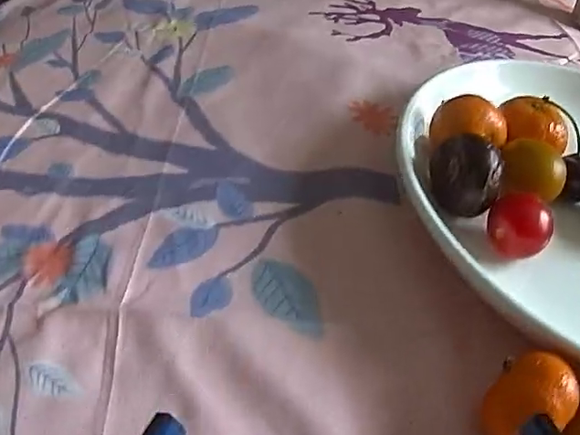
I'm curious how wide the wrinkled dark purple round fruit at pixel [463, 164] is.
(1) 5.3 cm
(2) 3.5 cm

2

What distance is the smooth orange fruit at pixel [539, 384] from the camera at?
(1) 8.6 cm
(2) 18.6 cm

2

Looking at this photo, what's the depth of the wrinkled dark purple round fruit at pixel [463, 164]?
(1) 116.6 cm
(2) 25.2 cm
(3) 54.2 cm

2

